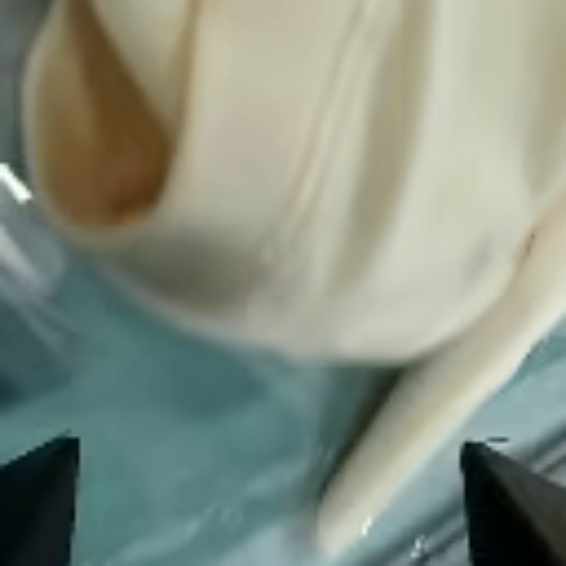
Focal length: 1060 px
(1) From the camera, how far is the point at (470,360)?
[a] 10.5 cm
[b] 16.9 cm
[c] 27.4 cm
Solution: [c]
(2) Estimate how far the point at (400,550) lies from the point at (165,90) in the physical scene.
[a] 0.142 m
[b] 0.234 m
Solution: [b]
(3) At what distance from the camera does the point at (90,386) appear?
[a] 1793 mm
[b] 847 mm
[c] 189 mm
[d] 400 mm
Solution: [c]
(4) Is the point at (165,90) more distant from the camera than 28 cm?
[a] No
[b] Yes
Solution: [a]
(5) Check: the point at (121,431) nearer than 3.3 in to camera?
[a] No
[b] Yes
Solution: [a]
